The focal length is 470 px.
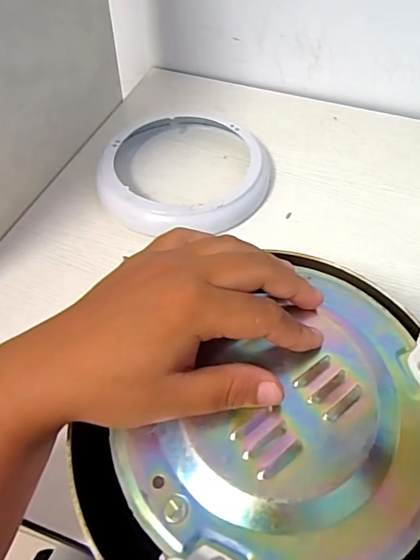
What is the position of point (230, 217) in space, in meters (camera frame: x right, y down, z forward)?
(0.023, -0.069, 0.500)

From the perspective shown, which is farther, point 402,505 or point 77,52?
point 77,52

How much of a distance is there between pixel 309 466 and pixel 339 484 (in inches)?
0.55

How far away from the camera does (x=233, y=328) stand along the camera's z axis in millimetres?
208

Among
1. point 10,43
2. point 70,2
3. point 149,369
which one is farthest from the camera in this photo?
point 70,2

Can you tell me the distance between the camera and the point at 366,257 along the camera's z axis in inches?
19.43

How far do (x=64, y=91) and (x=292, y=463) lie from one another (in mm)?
488

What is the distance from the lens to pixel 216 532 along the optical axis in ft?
0.66

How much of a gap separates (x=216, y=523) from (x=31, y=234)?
400 millimetres

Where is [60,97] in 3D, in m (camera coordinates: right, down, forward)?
(-0.175, -0.214, 0.533)

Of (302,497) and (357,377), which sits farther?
(357,377)

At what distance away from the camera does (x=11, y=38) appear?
1.411ft

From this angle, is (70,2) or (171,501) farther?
(70,2)

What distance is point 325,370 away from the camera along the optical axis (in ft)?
0.77

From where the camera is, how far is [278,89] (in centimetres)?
68.7

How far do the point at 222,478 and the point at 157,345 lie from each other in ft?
0.21

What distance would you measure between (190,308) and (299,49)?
55.0 cm

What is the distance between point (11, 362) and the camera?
0.22m

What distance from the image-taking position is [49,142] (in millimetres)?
543

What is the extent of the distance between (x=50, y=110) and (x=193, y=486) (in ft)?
1.50

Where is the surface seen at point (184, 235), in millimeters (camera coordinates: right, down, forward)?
(-14, -26, 262)

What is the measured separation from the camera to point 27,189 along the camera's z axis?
1.741 ft

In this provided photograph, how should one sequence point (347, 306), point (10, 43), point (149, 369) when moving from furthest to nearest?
point (10, 43), point (347, 306), point (149, 369)
